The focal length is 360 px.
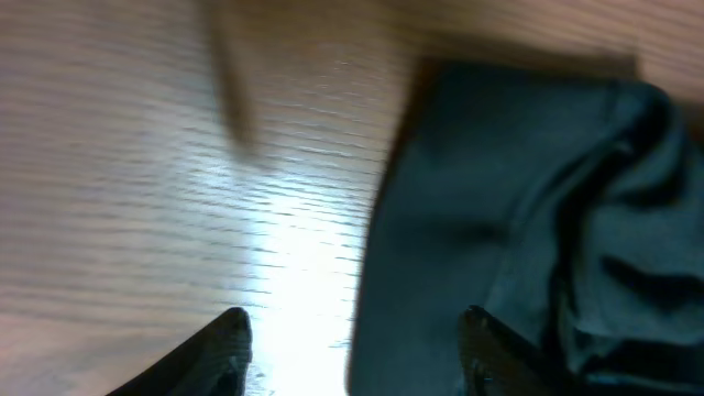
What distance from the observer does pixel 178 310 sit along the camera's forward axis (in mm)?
152

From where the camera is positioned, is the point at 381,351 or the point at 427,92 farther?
the point at 381,351

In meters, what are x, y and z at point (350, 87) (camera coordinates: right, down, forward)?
(-0.001, -0.039, 0.124)

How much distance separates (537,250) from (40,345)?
0.214 m

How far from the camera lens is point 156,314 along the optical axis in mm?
151

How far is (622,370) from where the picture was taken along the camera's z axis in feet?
0.526

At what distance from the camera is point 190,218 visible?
5.32 inches

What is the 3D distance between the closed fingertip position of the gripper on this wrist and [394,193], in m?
0.063

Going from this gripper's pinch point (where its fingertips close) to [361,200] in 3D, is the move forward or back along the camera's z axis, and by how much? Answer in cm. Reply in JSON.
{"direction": "forward", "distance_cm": 4.9}

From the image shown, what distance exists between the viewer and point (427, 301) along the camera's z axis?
16.3 centimetres

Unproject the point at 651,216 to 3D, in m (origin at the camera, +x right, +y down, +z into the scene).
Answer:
(0.117, 0.007, 0.138)

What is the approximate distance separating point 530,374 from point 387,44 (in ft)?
0.338

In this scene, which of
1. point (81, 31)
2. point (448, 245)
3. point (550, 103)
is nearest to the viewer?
point (81, 31)

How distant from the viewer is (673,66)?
0.466ft

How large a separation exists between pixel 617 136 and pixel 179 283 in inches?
7.12

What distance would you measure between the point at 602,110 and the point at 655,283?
0.254 feet

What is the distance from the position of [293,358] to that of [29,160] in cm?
13.3

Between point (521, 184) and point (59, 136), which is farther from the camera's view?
point (521, 184)

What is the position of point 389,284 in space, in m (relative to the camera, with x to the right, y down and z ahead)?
(0.016, 0.039, 0.161)

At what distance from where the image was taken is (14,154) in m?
0.115

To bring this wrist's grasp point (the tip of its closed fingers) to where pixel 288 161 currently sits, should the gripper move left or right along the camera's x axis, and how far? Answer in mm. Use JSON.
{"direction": "left", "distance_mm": 23}

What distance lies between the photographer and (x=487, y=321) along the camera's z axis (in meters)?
0.085

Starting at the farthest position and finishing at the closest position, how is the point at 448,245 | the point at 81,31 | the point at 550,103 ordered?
the point at 448,245 → the point at 550,103 → the point at 81,31

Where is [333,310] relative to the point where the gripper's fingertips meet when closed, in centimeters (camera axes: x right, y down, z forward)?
(-0.9, 1.9, 7.1)

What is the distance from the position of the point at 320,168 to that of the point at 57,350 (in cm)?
13.7

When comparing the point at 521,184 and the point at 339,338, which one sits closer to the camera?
the point at 521,184

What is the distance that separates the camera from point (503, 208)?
0.146 metres
